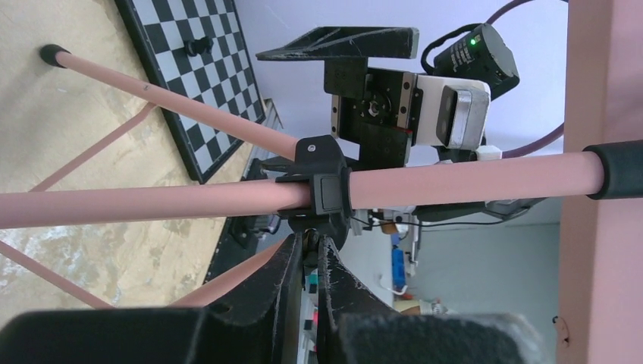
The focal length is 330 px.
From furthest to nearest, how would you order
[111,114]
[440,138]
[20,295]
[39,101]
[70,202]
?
[111,114] → [39,101] → [20,295] → [440,138] → [70,202]

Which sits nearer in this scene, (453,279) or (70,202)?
(70,202)

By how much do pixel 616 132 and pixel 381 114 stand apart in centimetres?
17.4

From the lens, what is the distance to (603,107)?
16.1 cm

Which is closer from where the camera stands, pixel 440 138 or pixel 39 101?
pixel 440 138

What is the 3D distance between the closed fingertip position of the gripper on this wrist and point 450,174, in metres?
0.072

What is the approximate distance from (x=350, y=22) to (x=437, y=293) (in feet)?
8.506

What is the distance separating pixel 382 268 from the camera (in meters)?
2.859

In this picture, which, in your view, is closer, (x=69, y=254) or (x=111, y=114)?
(x=69, y=254)

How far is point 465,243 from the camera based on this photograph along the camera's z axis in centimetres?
305.3

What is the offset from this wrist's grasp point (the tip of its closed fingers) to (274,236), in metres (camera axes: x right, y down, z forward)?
(-0.118, 0.101, 0.639)

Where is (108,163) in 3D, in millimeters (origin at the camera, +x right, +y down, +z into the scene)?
(-247, -24, 367)

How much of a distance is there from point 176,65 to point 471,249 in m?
3.082

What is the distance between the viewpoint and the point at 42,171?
298 mm

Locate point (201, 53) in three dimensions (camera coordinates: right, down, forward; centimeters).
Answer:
(-19.0, -20.0, 49.2)

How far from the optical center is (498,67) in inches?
11.31

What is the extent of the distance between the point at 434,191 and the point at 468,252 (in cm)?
316.0

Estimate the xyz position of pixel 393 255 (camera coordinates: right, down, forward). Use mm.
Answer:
(638, 670, 3078)

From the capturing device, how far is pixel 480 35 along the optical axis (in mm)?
284

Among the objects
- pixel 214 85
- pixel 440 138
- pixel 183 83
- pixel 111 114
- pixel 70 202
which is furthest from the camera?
pixel 214 85

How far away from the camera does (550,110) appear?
74.6cm

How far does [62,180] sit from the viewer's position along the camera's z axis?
315mm

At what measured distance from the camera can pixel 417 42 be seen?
0.801ft

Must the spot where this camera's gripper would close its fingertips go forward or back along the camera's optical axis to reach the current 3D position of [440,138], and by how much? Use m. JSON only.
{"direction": "forward", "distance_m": 0.106}

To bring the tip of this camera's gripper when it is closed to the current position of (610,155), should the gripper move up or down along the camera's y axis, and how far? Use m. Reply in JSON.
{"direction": "up", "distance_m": 0.036}

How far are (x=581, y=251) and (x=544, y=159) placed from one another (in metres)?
0.098

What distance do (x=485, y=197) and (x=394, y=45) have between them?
0.147 m
